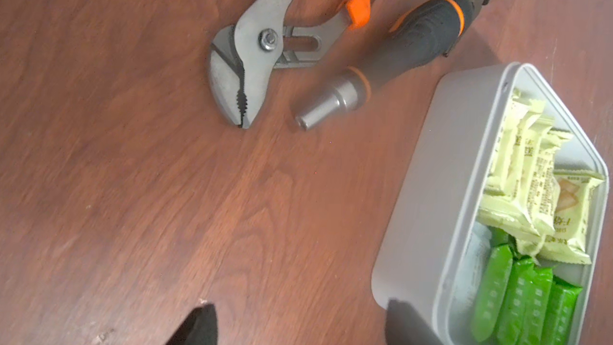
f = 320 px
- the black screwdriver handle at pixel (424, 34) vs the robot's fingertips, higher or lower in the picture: higher
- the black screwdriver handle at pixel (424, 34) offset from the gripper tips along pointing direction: 149 millimeters
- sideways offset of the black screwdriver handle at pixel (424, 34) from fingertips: 77 millimeters to the right
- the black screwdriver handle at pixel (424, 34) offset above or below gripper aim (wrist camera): 45 millimeters up
